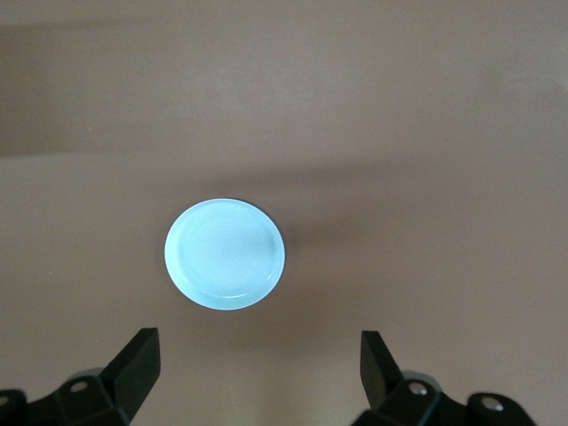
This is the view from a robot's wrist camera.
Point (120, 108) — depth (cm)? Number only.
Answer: 49.3
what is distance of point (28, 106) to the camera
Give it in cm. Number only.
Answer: 48.8
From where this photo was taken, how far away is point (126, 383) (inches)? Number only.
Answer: 4.6
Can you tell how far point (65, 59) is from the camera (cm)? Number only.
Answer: 47.5
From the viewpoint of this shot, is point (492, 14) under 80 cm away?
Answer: Yes.
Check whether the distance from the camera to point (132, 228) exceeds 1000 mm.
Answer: No.
